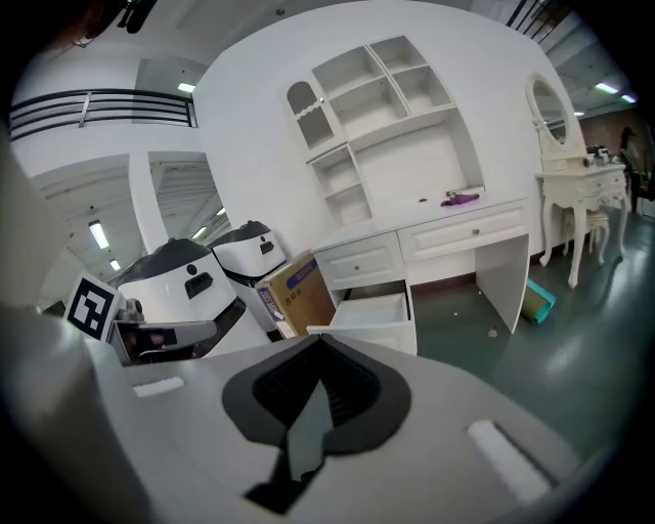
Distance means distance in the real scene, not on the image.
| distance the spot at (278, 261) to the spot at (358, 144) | 1063 mm. |
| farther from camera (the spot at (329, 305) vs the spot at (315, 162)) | The spot at (329, 305). |
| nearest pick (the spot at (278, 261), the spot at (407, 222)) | The spot at (407, 222). |
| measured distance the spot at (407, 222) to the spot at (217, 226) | 5236 mm. |
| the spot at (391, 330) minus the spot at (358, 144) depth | -425 mm. |
